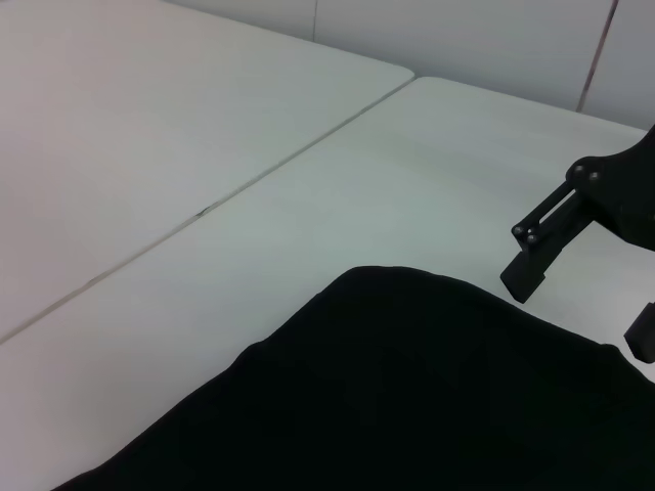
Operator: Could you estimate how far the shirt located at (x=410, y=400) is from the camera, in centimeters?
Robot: The camera is 32 centimeters from the shirt located at (x=410, y=400).
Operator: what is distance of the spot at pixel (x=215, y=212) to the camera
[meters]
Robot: Approximately 0.48 meters.
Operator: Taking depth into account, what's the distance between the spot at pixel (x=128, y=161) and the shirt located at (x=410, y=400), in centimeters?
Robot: Straight line: 34 centimeters.
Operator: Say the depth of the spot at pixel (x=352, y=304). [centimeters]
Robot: I'd estimate 38 centimeters.
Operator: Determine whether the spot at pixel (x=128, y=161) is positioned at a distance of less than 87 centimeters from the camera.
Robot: Yes.
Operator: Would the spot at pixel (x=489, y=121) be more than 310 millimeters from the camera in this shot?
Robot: Yes.
